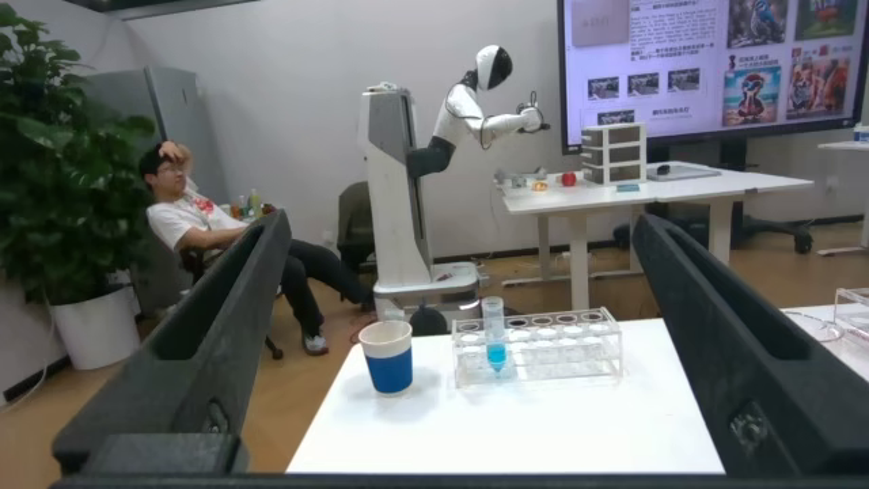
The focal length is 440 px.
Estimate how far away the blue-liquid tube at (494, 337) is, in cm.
65.1
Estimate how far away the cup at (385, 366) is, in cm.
63.6
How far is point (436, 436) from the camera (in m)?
0.550
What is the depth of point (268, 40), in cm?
336.0
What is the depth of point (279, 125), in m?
3.536
